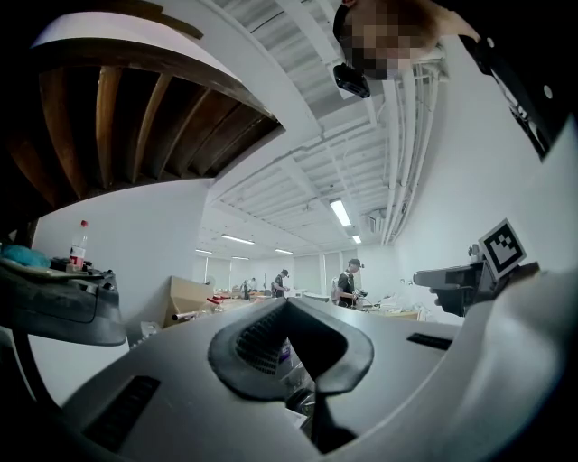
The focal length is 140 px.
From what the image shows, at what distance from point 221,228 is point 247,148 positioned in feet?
10.074

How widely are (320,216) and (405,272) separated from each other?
3266mm

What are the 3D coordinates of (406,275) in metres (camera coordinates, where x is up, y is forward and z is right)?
(-1.323, 3.199, 3.601)

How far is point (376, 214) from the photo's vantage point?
9.408ft

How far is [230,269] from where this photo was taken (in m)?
5.865

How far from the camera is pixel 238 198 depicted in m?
2.537

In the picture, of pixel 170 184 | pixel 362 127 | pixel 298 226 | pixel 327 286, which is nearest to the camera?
pixel 362 127

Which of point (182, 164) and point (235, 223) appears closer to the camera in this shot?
point (182, 164)

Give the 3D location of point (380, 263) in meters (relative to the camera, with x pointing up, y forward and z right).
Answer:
(-1.249, 4.571, 3.623)

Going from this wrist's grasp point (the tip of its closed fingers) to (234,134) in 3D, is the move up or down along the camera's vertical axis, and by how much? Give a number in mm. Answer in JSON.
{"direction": "up", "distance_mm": 961}

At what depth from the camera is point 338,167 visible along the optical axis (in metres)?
1.459

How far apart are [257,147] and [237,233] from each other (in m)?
3.427

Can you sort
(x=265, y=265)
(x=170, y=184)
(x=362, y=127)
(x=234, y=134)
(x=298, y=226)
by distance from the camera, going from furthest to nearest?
(x=265, y=265), (x=298, y=226), (x=170, y=184), (x=234, y=134), (x=362, y=127)

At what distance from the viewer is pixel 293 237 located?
188.11 inches

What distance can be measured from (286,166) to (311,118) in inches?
25.13

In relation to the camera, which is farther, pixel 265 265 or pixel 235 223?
pixel 265 265

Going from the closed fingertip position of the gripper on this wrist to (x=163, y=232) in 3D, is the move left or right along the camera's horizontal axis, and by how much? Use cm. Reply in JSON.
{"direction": "left", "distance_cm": 132.4}

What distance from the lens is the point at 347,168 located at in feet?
5.794

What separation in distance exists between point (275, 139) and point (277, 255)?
5.185 meters

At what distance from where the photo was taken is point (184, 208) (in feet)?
4.683

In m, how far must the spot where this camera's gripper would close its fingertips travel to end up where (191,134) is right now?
1.392

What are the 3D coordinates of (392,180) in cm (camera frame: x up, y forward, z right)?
(64.6, 142.5, 135.0)

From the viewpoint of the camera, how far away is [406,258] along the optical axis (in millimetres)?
3106

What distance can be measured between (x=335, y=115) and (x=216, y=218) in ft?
10.797

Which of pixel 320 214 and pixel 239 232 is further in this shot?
pixel 239 232

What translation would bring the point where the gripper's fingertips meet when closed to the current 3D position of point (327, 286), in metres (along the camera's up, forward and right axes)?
(-2.190, 5.099, 1.662)

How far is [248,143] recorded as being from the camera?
1.332 metres
